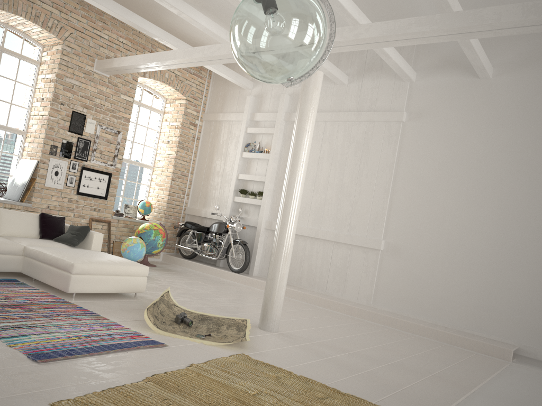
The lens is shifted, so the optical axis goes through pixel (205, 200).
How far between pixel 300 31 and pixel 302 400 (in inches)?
99.2

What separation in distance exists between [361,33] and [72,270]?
4.21 m

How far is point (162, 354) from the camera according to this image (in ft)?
12.7

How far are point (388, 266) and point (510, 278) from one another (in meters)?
1.75

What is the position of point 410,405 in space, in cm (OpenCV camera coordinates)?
(162, 162, 374)

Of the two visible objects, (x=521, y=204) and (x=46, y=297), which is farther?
(x=521, y=204)

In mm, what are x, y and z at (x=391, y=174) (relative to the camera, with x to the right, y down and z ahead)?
(3198, -445, 8115)

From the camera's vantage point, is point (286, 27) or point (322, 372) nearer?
point (286, 27)

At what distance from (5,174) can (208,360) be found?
6.07 metres

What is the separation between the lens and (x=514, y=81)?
715 centimetres

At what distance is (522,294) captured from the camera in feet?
22.0

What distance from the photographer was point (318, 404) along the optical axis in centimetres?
337

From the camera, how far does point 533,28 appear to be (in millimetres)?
4470

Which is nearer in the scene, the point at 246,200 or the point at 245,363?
the point at 245,363

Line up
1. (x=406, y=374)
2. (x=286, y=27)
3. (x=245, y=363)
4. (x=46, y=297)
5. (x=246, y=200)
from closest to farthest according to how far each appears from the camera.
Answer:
(x=286, y=27) → (x=245, y=363) → (x=406, y=374) → (x=46, y=297) → (x=246, y=200)

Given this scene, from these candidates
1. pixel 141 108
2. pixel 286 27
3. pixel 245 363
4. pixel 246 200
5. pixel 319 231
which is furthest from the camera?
pixel 141 108

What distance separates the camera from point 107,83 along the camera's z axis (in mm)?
9023

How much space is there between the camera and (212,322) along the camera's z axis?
5.37 metres

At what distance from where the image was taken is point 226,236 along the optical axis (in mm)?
9657

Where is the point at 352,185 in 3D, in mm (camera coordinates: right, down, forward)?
(2652, -278, 8555)

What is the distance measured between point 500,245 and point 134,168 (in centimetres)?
714

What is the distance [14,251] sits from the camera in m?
5.78

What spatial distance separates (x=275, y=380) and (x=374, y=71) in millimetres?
6671
